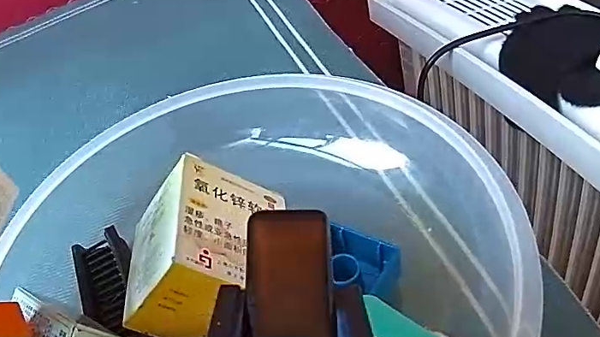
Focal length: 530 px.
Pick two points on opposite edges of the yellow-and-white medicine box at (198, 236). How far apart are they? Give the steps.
Physical size ≈ 6.3 cm
Edges: (147, 334), (232, 174)
Apparent size = √((232 − 147)² + (334 − 174)²) = 181 px
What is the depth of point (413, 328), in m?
0.140
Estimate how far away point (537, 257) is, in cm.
15.6
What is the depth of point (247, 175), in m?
0.244
